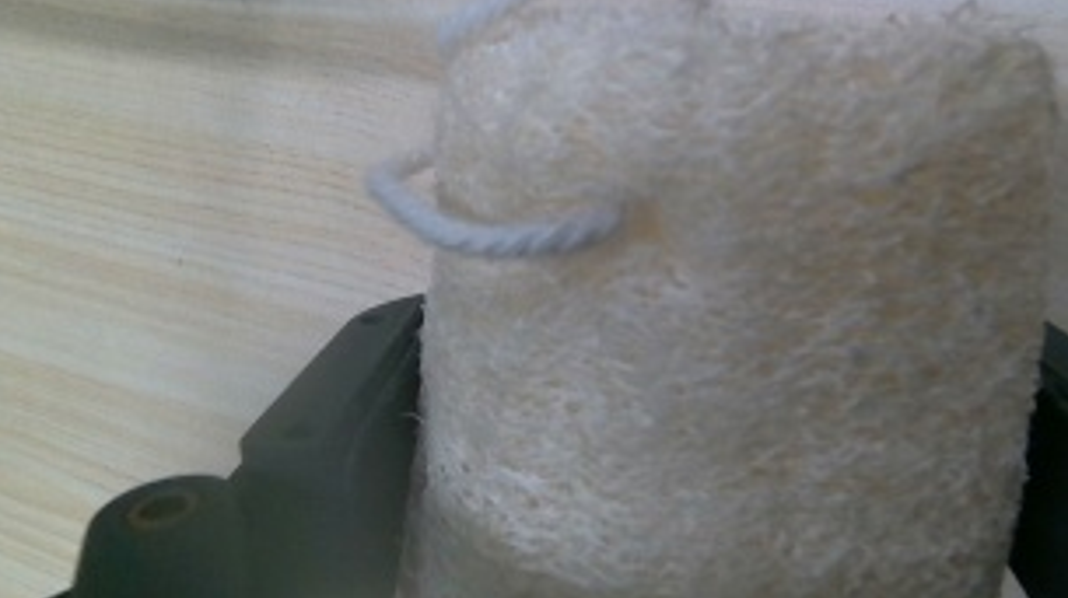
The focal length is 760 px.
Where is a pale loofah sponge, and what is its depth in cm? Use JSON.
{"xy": [730, 386], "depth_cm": 6.1}
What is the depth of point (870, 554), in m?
0.065
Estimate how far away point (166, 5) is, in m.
0.135
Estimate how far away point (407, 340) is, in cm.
8.8
